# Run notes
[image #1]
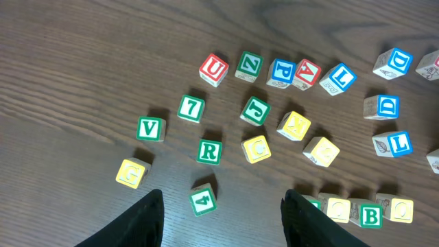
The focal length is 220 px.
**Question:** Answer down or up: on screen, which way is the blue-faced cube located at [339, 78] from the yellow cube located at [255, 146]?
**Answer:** up

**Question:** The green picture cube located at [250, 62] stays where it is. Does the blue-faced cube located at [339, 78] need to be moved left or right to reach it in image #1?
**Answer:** left

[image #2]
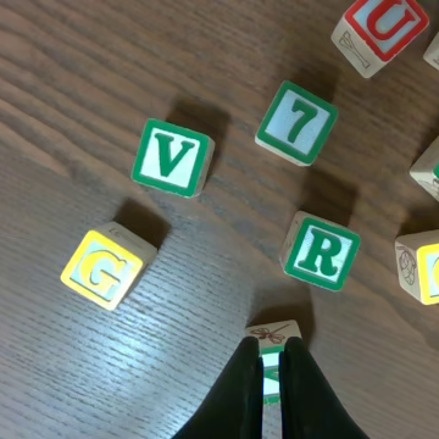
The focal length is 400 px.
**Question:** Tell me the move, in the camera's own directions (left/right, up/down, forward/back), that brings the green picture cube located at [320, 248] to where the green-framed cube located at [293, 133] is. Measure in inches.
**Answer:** left 1 / up 2 / back 0

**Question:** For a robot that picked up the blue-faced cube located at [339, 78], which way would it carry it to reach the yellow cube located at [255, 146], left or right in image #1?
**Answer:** left

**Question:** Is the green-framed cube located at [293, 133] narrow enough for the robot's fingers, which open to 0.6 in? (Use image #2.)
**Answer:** No

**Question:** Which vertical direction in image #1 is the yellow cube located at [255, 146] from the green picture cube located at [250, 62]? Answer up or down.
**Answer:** down

